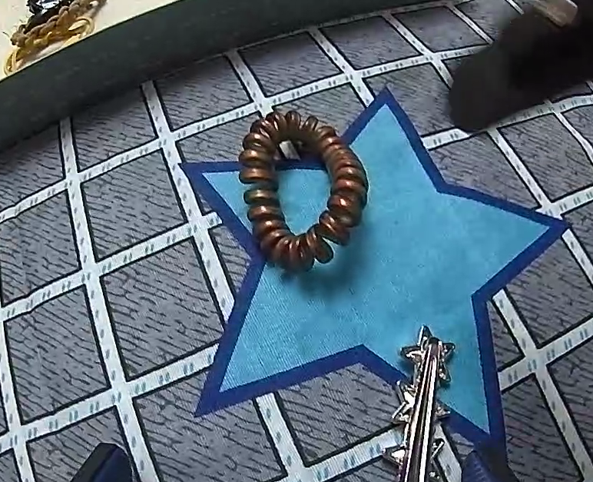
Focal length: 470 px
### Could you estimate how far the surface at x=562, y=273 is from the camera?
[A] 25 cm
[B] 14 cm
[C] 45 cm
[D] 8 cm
B

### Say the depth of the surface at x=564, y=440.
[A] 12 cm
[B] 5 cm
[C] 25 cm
A

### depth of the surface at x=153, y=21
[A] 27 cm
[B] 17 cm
B

